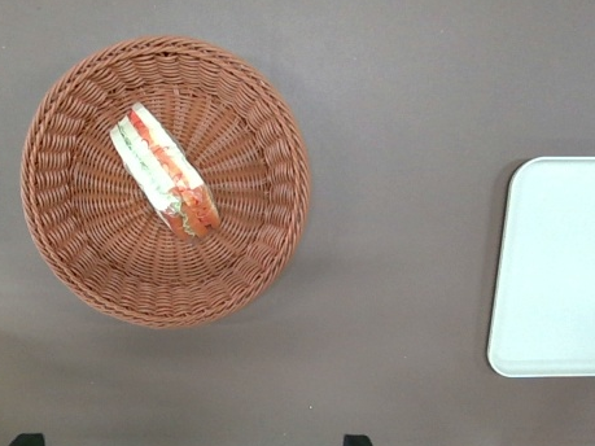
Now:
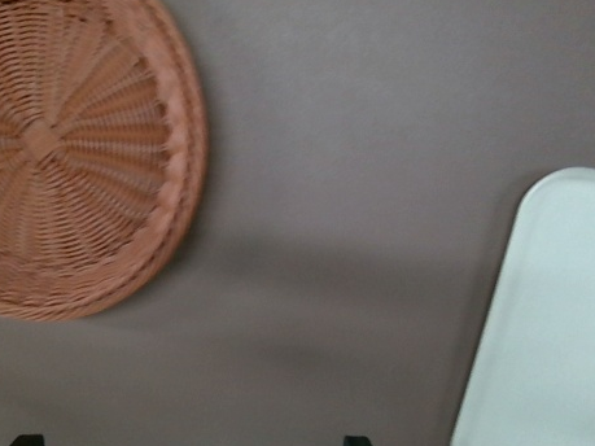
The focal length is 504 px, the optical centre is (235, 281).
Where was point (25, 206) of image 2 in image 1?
[155, 241]
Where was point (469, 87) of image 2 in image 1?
[468, 113]
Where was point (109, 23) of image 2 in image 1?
[214, 96]
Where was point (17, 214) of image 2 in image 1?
[149, 248]
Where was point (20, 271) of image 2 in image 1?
[159, 292]
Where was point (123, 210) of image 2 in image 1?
[238, 232]
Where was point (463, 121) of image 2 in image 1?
[466, 135]
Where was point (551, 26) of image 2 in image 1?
[512, 69]
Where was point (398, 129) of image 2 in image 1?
[425, 145]
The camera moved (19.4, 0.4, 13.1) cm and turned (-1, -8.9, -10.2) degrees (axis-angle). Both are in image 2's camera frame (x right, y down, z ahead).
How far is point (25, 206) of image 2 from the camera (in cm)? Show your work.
Match in image 1: (155, 241)
Lens distortion: small
Without the rotation = (155, 241) rotated by (1, 8.9, 10.2) degrees = (242, 226)
Shift in x = 242 − 25 = 217 px
Pixels from centre = 242 − 235 = 7 px
Depth = (focal length × move right − pixels from centre × move ahead) ÷ shift = (504 × 19.4 − 7 × 13.1) ÷ 217 = (9777.6 − 91.7) ÷ 217 = 9685.9 ÷ 217 = 44.6 cm
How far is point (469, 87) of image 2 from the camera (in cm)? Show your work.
Match in image 1: (468, 113)
Lens distortion: small
Without the rotation = (468, 113) rotated by (1, 8.9, 10.2) degrees = (604, 142)
Shift in x = 604 − 469 = 135 px
Pixels from centre = 604 − 235 = 369 px
Depth = (focal length × move right − pixels from centre × move ahead) ÷ shift = (504 × 19.4 − 369 × 13.1) ÷ 135 = (9777.6 − 4833.9) ÷ 135 = 4943.7 ÷ 135 = 36.6 cm
